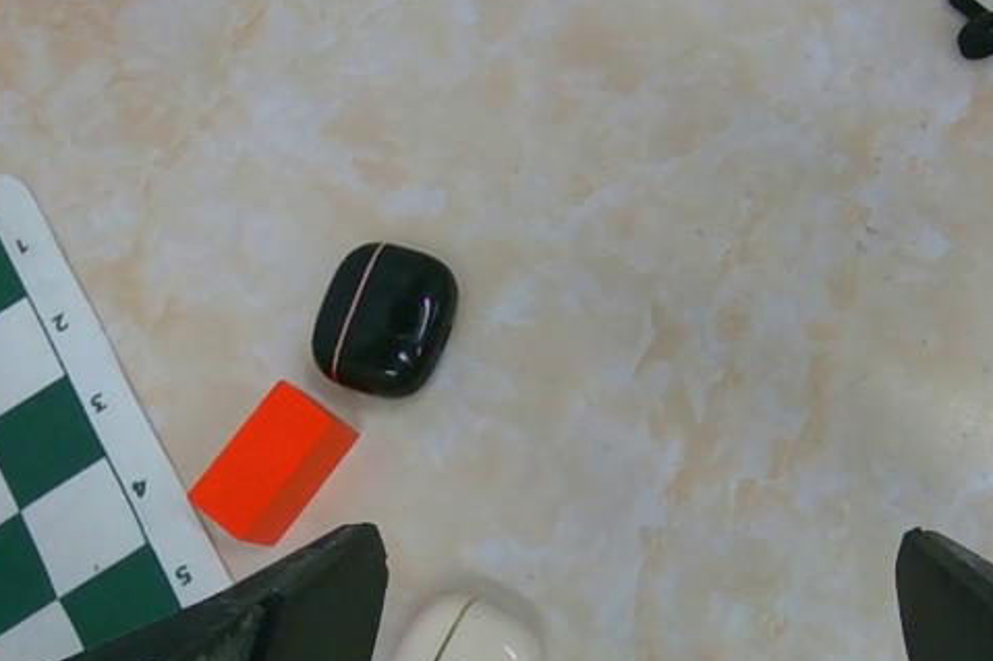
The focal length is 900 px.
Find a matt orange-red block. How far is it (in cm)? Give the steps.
Pixel: (291, 444)
Edges: (224, 529), (320, 407)
Size in pixels = √((320 − 224)² + (529 − 407)²) = 155 px
Actual size ≈ 5.0 cm
Distance from the camera = focal length × actual size / size in pixels = 900 × 5.0 / 155 = 29.0 cm
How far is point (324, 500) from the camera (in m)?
0.316
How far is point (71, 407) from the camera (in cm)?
32.8
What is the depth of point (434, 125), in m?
0.343
